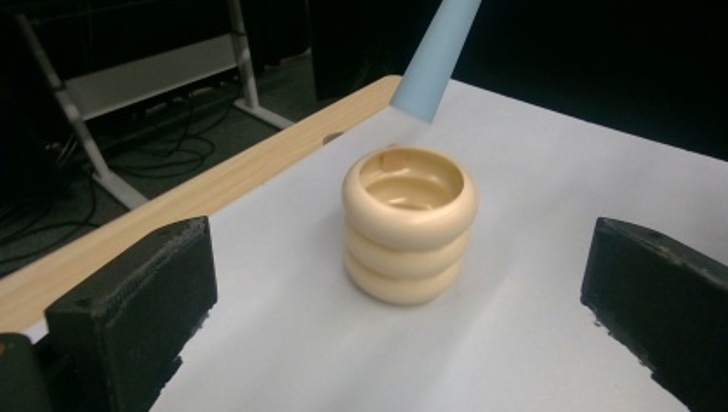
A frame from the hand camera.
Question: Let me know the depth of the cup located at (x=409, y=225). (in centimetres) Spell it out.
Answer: Twenty-five centimetres.

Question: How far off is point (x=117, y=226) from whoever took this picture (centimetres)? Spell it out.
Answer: Forty-one centimetres.

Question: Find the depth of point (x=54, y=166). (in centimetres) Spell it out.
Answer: One hundred nineteen centimetres.

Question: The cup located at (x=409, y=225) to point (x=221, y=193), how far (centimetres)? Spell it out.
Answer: Twenty-eight centimetres.

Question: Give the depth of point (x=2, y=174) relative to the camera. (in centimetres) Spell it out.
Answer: One hundred sixteen centimetres.

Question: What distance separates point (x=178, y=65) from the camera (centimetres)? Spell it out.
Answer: One hundred fifty-seven centimetres.

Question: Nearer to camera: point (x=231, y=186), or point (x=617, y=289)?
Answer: Point (x=617, y=289).

